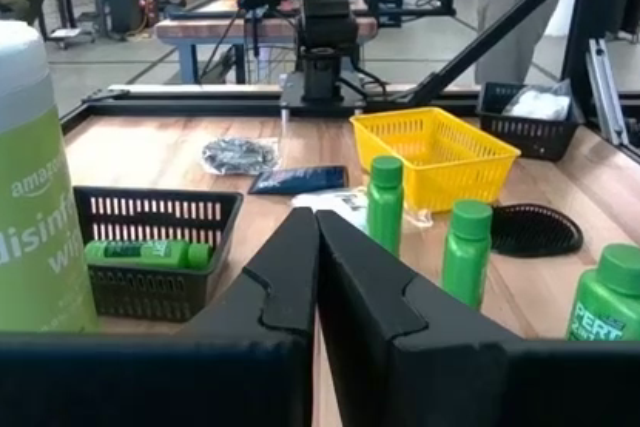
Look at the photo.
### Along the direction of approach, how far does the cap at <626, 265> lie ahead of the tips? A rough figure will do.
12 centimetres

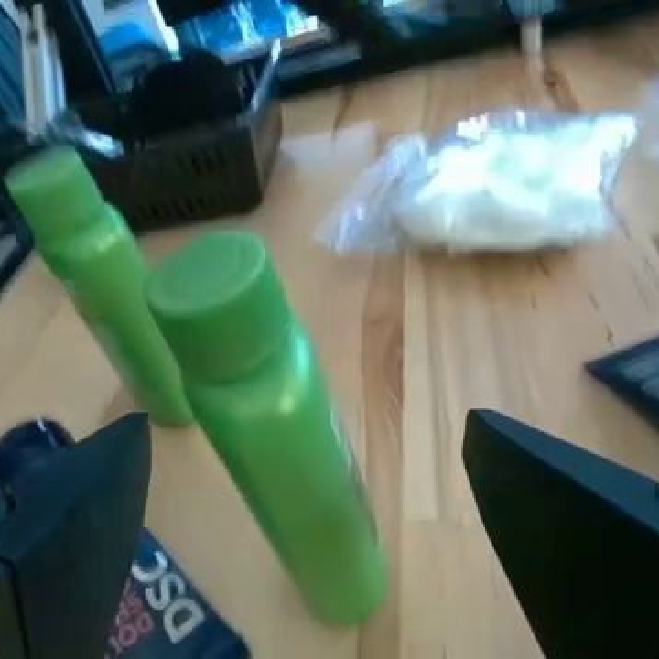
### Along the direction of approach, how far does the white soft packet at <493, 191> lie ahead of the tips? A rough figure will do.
13 centimetres

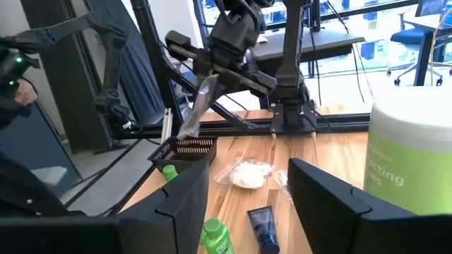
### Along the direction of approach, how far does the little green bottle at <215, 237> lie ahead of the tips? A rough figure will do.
13 centimetres

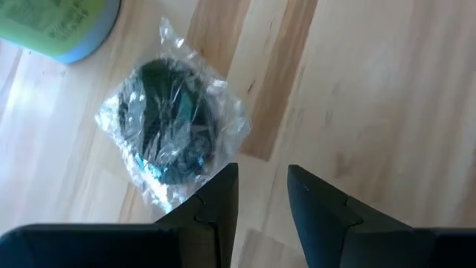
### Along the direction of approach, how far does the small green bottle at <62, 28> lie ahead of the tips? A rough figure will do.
10 centimetres

